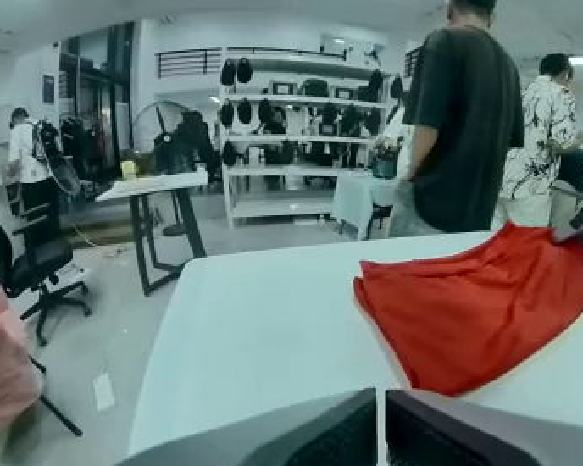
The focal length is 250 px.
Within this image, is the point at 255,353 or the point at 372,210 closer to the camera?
the point at 255,353

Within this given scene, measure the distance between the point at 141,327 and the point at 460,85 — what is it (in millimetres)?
1981

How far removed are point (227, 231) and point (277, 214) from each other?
593 millimetres

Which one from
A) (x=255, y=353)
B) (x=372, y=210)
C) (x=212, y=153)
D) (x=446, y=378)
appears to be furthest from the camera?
(x=212, y=153)

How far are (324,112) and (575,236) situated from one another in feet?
9.343

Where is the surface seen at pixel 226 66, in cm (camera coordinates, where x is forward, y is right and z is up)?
(249.9, -73.4, 166.1)

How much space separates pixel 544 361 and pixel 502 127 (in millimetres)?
771

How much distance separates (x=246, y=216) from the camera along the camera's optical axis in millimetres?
3088

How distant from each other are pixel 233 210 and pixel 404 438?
3.223m

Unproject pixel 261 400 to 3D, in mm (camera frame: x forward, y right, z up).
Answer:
(219, -36, -156)

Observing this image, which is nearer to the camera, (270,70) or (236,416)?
(236,416)

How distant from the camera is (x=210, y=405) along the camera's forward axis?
0.218 meters

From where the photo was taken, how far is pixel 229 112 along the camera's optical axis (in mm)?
2647

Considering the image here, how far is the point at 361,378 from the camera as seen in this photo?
22.7 cm

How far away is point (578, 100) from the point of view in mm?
2495

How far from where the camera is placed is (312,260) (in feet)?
1.614

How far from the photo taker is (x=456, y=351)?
0.220 metres

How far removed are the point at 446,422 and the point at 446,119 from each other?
853mm

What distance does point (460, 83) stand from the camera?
0.626m

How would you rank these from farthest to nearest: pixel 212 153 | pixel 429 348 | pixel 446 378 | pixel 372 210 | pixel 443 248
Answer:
pixel 212 153
pixel 372 210
pixel 443 248
pixel 429 348
pixel 446 378

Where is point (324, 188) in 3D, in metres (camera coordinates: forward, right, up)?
(4.082, 0.504, 0.706)

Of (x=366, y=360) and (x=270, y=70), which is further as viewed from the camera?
(x=270, y=70)

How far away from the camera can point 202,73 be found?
772.4 centimetres
